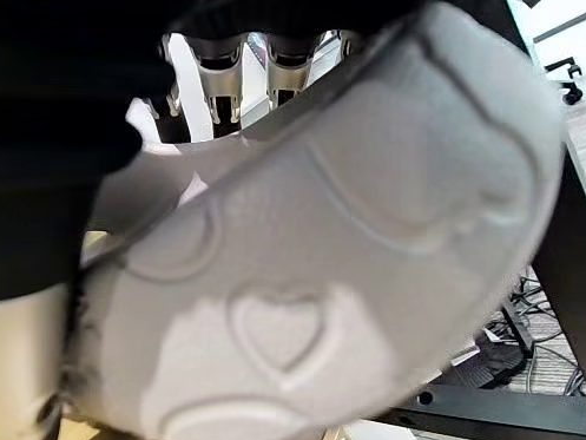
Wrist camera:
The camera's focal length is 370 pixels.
How far is point x=133, y=337 from me, looking through this camera? Use a full sentence. Seen from the camera, point x=133, y=337 lies at a depth of 6.5 cm.
How far off is point x=196, y=20 from whoever took this picture? Use a full sentence. Point x=196, y=20 is at a depth of 6.9 cm.
Estimate depth: point x=43, y=373. Use a full sentence. Point x=43, y=373 sits 6.4 cm from the camera.
Give the depth of point x=254, y=238 relative to the camera. Use a full sentence. The photo places point x=254, y=238 at a depth of 6.4 cm.
Estimate how far from the lens point x=183, y=247 is. Use a full sentence. The camera sees point x=183, y=247 at a depth of 6.4 cm.
